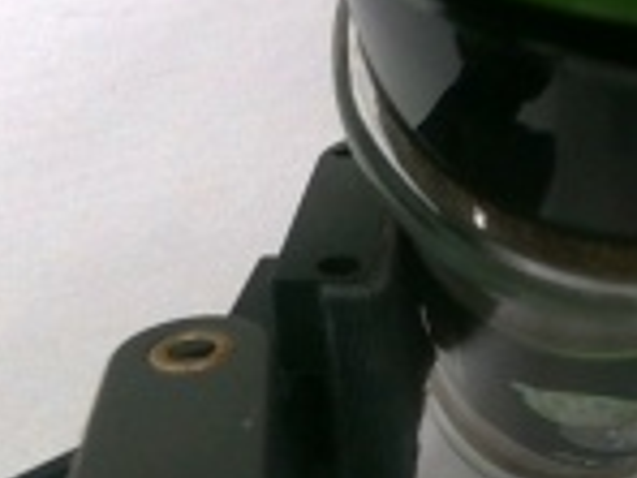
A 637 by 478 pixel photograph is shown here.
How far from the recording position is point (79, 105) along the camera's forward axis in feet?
0.539

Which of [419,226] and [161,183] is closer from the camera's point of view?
[419,226]

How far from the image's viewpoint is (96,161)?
0.159m

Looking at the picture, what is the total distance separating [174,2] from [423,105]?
0.129m

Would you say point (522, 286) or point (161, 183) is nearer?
point (522, 286)

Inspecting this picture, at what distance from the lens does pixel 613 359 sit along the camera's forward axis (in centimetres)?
6.6

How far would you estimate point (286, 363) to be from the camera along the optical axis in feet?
0.250

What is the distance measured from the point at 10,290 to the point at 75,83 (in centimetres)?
3.7

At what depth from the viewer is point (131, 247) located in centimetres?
15.1

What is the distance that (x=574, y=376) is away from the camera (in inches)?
2.79

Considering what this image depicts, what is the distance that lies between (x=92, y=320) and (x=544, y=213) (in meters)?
0.105

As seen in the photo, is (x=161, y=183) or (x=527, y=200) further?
(x=161, y=183)

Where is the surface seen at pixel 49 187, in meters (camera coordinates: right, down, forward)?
(-0.040, -0.008, 0.159)

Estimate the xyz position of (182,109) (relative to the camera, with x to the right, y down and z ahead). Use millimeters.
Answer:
(-21, -21, 161)

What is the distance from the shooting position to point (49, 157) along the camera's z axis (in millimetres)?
161

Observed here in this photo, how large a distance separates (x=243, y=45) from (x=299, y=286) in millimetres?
98

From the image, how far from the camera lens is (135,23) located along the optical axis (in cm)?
17.0

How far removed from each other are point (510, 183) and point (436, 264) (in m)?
0.019

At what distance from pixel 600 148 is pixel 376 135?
0.063 feet

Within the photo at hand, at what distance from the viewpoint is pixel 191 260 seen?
0.488 feet

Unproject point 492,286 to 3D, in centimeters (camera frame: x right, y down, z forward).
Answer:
(1.2, 0.3, 6.1)
